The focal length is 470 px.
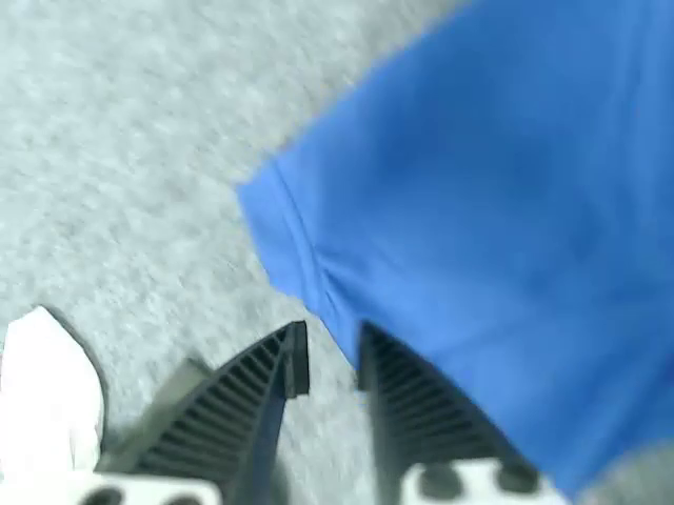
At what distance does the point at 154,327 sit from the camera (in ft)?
0.88

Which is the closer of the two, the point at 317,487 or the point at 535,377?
the point at 535,377

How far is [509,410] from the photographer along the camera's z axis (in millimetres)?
197

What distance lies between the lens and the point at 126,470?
0.08 m

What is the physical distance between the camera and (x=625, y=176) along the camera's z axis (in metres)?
0.19

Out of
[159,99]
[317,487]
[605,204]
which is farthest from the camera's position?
[159,99]

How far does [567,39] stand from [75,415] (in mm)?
308

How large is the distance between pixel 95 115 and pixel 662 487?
33.9 centimetres

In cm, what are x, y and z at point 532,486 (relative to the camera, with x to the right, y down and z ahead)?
(3.0, 3.6, 7.4)

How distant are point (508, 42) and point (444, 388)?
0.16 m

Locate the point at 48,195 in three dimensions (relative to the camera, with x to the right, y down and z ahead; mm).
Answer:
(-174, -35, 290)

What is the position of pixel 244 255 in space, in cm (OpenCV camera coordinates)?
(-4.8, 0.1, 25.1)

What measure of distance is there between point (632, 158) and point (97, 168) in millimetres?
271

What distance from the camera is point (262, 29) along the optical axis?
0.25 meters

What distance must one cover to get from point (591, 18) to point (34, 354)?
0.33m

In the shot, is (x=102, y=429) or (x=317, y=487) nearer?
(x=317, y=487)

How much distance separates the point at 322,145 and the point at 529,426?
0.492ft

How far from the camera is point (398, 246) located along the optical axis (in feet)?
0.69

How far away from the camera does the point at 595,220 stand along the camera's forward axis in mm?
191

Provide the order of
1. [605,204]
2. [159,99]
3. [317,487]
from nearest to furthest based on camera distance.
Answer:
[605,204]
[317,487]
[159,99]

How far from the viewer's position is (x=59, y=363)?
27.2 cm

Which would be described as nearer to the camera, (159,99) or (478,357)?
(478,357)

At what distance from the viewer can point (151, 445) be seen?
85 mm
